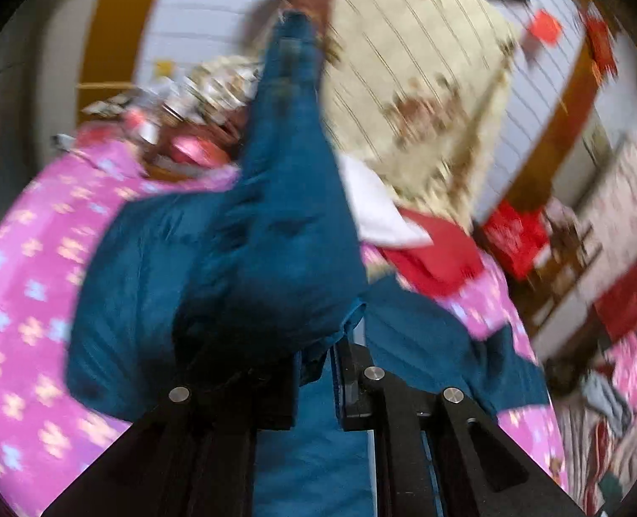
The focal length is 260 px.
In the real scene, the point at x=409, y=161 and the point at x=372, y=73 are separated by 35.6 cm, point to point.
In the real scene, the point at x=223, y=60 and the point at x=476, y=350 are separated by 100.2 cm, point to point.
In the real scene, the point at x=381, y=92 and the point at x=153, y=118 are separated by 70.1 cm, point to point.
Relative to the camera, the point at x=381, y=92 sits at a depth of 70.5 cm.
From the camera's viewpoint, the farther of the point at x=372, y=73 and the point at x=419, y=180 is the point at x=419, y=180.
